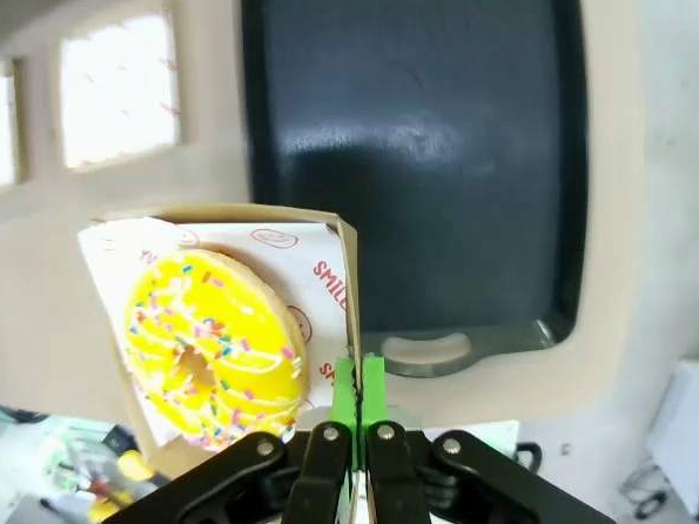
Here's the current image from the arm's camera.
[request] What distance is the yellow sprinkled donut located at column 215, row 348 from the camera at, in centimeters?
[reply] 15.4 cm.
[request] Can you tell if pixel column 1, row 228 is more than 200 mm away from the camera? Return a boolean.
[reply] True
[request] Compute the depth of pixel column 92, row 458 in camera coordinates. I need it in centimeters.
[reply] 67.3 cm.
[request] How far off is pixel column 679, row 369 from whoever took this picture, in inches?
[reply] 55.0 in.
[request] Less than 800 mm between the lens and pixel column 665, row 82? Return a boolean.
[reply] False
